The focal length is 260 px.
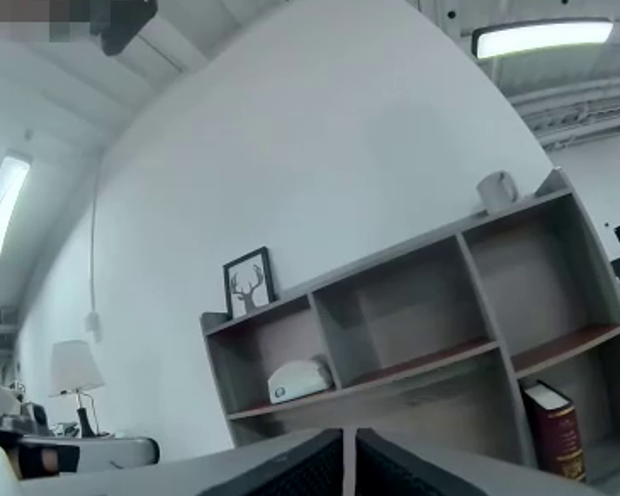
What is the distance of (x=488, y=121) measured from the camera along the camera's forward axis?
57.9 centimetres

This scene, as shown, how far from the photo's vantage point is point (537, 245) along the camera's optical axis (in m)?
0.443

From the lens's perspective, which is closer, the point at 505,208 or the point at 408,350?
the point at 505,208

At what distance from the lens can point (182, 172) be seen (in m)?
1.075

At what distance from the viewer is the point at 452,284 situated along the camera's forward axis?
1.663 ft

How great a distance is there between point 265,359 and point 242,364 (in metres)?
0.069

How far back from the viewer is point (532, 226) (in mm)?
454

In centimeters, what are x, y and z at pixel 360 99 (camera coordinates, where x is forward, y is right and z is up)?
(76.9, 14.4, 46.9)

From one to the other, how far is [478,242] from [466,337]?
212 millimetres

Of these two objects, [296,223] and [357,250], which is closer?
[357,250]

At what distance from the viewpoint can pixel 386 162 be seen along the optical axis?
0.669m

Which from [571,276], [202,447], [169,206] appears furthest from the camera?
[169,206]

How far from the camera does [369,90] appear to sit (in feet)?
2.517

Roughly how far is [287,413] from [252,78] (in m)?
1.260

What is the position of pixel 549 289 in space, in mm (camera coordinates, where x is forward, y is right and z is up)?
(407, 512, -66)

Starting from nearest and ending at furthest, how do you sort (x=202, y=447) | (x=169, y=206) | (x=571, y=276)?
(x=571, y=276), (x=202, y=447), (x=169, y=206)

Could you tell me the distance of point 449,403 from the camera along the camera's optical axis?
1.432ft

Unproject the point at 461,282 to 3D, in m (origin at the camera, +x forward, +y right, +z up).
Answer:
(0.498, 0.329, -0.067)

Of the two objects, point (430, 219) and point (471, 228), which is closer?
point (471, 228)

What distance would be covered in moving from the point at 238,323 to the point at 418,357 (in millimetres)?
427

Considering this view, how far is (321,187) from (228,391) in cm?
59.5

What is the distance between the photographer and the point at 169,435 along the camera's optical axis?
0.792m

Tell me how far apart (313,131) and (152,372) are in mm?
1063
